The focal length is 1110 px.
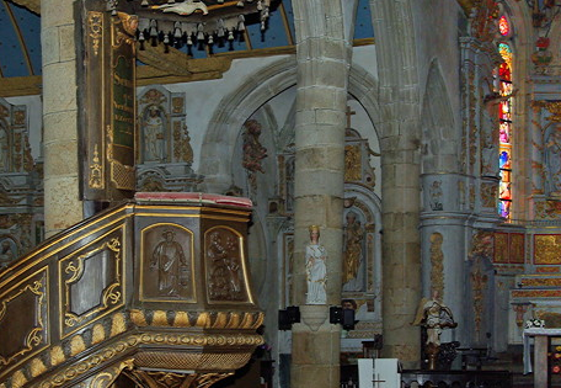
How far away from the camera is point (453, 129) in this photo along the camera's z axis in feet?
65.9

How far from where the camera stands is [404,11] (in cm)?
1725

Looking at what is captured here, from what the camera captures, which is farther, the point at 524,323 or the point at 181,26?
the point at 524,323

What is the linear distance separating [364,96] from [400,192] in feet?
6.70

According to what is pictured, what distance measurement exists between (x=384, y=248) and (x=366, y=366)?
13.5 feet

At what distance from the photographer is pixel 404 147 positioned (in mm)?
17399

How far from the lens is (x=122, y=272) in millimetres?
6299

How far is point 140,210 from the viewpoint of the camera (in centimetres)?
631

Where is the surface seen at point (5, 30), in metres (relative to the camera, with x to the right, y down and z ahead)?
(-4.51, -2.68, 18.05)

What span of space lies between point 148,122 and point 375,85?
3.98 metres

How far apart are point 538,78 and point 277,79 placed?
7.28 metres

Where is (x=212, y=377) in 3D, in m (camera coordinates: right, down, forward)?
(-0.40, 1.07, 6.48)

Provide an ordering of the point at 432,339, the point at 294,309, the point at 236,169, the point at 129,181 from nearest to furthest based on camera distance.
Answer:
the point at 129,181 < the point at 294,309 < the point at 432,339 < the point at 236,169

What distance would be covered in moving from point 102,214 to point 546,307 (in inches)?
686

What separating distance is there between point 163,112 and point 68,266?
12.8 metres

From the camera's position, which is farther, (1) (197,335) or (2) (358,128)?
(2) (358,128)

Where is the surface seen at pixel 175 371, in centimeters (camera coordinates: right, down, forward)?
(-60, 101, 631)

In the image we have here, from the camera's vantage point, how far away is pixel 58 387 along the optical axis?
6349mm

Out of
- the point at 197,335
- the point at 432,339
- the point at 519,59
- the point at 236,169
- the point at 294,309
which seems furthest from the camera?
the point at 519,59

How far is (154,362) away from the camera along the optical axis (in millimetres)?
6304

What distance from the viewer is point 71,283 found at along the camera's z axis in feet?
20.8

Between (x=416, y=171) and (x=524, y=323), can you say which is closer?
(x=416, y=171)

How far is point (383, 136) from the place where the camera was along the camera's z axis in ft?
57.5
